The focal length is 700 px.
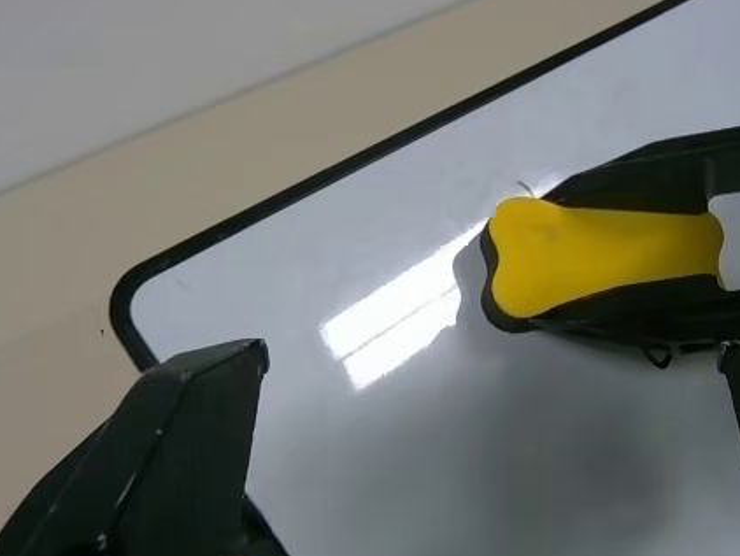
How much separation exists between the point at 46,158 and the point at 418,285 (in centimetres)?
35.9

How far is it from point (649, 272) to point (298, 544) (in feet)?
0.367

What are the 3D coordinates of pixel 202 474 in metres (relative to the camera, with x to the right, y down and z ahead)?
(-0.019, 0.022, 0.079)

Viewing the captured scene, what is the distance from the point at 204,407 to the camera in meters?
0.081

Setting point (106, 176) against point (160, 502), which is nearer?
point (160, 502)

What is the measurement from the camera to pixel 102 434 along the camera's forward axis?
0.233 feet

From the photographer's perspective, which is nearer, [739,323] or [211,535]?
[211,535]

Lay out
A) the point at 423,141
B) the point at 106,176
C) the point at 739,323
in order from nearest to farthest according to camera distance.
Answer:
1. the point at 739,323
2. the point at 423,141
3. the point at 106,176

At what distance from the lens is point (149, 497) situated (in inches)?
2.64

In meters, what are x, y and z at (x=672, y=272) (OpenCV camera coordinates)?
(0.081, -0.002, 0.178)

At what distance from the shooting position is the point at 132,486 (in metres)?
0.065

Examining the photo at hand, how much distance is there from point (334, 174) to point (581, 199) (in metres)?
0.067

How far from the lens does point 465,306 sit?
7.27 inches

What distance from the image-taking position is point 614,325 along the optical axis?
162 mm

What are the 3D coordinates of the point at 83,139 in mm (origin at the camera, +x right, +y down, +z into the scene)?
(-183, -89, 466)

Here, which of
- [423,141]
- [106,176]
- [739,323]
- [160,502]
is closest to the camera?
[160,502]

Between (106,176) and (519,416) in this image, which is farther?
(106,176)

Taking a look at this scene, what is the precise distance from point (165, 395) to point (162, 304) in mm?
93

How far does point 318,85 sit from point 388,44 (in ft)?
0.270

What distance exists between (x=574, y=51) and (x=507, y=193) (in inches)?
2.28

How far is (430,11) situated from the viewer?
23.23 inches

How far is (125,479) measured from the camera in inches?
2.57

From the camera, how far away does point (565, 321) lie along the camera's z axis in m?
0.174
